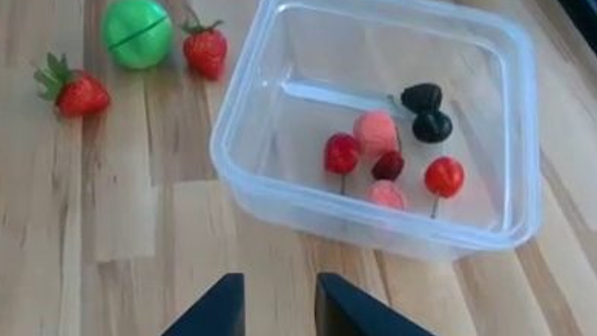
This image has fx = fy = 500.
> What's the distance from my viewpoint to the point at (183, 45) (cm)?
In camera coordinates, the point at (183, 45) has a depth of 35.7 cm.
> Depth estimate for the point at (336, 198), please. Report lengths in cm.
The distance from the camera to the point at (336, 198) is 25.4 cm.
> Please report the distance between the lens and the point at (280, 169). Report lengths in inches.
The distance between the lens and the point at (280, 169) is 13.1 in.
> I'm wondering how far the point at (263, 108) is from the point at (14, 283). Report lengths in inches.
Straight-line distance, the point at (14, 283) to the point at (263, 108): 7.6 in.
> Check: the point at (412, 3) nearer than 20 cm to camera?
No
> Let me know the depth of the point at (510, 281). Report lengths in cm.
The point at (510, 281) has a depth from the camera of 31.2 cm.
